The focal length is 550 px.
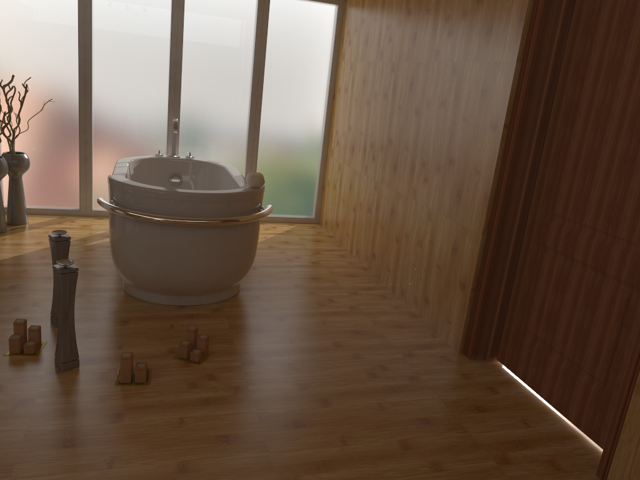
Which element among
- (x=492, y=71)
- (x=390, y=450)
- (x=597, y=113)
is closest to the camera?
(x=390, y=450)

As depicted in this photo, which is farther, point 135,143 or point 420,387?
point 135,143

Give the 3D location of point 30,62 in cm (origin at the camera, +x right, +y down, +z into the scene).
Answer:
(-223, -137, 427)

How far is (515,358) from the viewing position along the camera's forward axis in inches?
108

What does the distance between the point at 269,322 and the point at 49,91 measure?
2778 millimetres

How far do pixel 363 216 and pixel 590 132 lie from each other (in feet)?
6.93

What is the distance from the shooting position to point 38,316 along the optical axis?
9.27 feet

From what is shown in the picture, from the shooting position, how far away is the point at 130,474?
182 centimetres

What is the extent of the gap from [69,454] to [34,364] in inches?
26.4

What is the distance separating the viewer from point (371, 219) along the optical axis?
411 cm

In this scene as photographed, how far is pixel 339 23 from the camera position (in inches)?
189

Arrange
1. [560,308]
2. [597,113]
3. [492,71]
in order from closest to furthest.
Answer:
[597,113]
[560,308]
[492,71]

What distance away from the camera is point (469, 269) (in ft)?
9.43

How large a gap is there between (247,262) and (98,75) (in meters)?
2.33

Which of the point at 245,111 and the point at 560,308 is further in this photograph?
the point at 245,111

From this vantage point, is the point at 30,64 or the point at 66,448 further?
the point at 30,64

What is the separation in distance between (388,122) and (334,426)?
2318mm

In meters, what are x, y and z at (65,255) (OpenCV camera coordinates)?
(-1.23, 0.08, 2.68)

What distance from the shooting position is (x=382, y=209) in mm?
3934

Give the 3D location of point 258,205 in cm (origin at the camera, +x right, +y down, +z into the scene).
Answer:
(-35, -20, 315)

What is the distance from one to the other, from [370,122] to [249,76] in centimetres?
126

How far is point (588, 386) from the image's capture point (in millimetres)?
2298

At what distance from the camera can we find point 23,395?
85.5 inches
